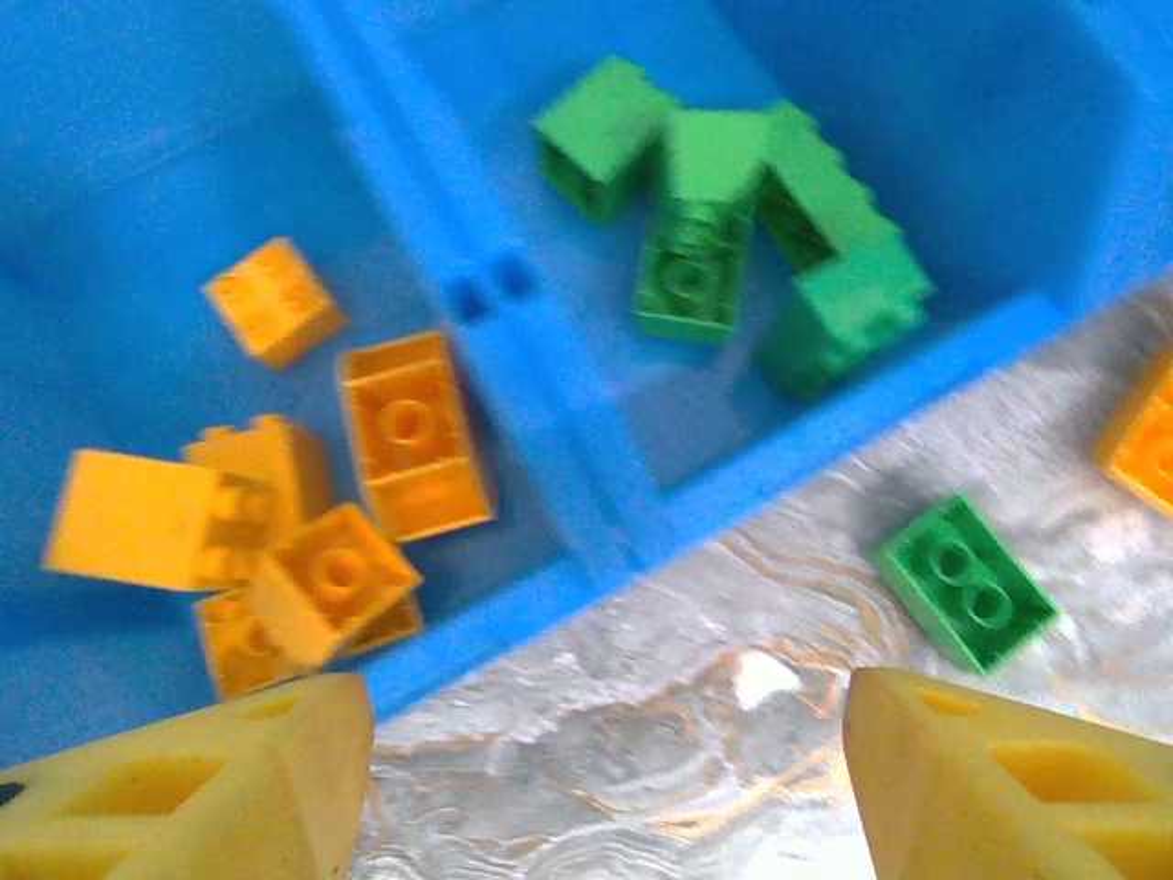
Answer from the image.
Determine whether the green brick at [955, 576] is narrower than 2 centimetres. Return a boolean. False
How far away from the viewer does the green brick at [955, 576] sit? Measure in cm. 22.5
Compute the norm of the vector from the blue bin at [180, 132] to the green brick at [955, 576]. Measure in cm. 31.4
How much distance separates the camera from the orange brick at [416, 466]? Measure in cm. 21.6
